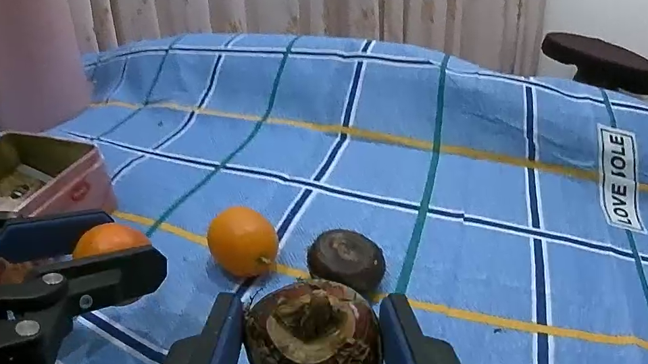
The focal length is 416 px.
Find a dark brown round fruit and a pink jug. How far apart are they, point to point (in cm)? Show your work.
Dark brown round fruit: pixel (347, 260), depth: about 19.8 cm
Pink jug: pixel (12, 42), depth: about 35.7 cm
Offset across the image: about 40.6 cm
Depth offset = 35.7 - 19.8 = 15.9 cm
Total distance = sqrt(offset across the image^2 + depth offset^2) = sqrt(40.6^2 + 15.9^2) = 43.6 cm
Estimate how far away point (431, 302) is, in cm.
19.8
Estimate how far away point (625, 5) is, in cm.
158.1
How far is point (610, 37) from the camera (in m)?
1.733
